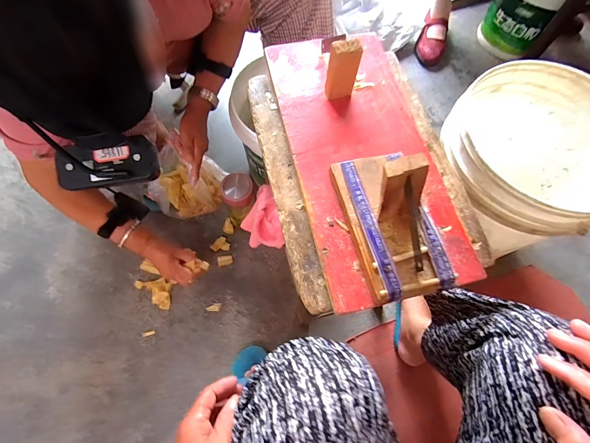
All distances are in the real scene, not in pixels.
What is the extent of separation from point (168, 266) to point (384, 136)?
1.603 ft

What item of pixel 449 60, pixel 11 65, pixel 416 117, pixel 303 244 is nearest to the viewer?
pixel 11 65

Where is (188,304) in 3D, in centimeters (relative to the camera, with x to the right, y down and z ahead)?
(-24.7, 19.2, 75.6)

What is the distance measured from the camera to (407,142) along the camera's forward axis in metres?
0.416

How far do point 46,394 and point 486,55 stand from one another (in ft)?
4.961

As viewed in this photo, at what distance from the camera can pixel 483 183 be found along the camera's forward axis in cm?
51.8

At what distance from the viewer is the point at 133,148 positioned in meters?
0.351

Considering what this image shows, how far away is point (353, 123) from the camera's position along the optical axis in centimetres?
42.4

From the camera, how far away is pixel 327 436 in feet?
0.779

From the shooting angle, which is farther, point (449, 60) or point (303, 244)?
point (449, 60)

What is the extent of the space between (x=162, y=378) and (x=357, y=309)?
1.837 ft

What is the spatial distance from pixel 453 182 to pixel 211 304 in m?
0.581

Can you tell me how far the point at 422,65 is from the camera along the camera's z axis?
1.058 m

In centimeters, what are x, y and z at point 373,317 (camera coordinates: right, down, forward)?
(18.2, 22.2, 75.6)

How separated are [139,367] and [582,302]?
1016mm

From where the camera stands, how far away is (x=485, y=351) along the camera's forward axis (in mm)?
332

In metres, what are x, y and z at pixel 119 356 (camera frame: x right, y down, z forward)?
(-0.376, 0.289, 0.701)

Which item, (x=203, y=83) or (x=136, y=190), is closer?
(x=203, y=83)

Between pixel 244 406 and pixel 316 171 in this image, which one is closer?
pixel 244 406

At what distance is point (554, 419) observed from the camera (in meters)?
0.263

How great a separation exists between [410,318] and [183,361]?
49.8cm

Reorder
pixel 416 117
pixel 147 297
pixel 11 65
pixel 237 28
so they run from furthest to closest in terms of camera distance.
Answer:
pixel 147 297 → pixel 237 28 → pixel 416 117 → pixel 11 65

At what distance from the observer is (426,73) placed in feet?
3.466
